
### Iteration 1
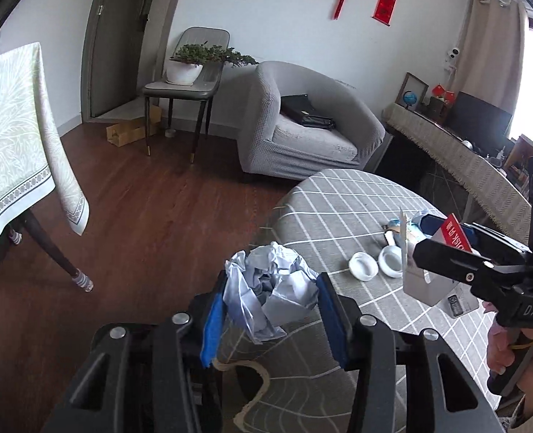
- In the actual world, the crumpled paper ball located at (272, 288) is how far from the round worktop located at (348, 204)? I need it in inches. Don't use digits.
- Nine inches
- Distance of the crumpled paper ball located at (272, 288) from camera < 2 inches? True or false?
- False

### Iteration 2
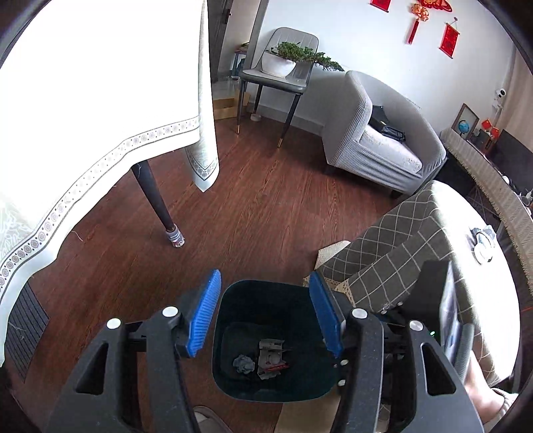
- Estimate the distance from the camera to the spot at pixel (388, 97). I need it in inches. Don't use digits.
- Forty-three inches
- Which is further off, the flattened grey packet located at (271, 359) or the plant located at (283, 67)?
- The plant

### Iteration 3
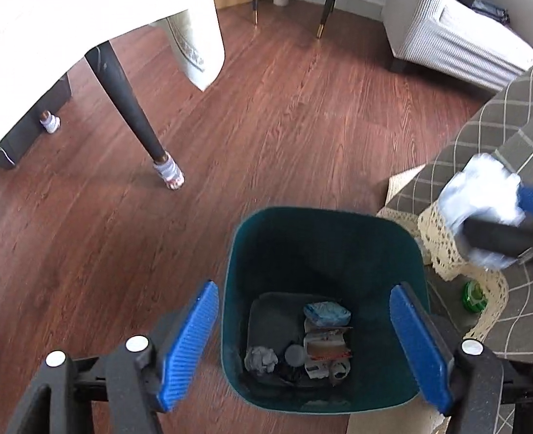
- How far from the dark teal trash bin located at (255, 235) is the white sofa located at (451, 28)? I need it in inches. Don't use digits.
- Thirty-eight inches
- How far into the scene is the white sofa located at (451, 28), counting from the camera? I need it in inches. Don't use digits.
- Twenty-nine inches
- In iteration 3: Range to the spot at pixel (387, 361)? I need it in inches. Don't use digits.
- Fourteen inches
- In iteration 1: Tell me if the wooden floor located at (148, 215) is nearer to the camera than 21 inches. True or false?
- False
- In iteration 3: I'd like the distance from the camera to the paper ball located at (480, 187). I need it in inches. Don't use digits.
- Five inches
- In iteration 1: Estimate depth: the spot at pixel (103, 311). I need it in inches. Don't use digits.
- Twenty inches
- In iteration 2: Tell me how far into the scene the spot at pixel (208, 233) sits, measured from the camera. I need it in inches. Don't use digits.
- Twenty-nine inches
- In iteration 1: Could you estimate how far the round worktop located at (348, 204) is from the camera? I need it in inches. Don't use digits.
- Twelve inches
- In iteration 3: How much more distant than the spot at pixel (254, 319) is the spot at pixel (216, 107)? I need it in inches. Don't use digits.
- Twelve inches
